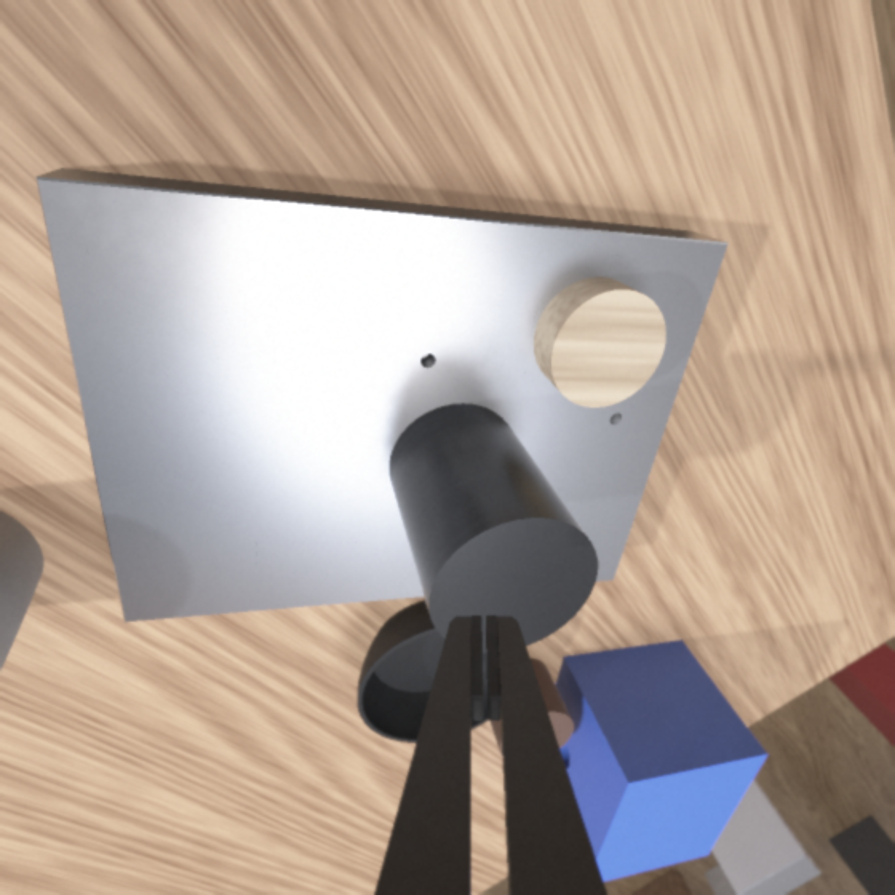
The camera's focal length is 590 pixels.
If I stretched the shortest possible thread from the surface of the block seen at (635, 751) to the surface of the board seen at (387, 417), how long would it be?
6 centimetres.
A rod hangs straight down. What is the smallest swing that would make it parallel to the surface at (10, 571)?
2°.
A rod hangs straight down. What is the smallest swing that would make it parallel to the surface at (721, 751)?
0°.
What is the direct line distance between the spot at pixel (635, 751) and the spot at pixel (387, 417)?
17 centimetres.
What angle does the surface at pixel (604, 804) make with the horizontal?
90°.
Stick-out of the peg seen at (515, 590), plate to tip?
6 centimetres.
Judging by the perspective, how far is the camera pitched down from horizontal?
56°.
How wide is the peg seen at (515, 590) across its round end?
4 centimetres.
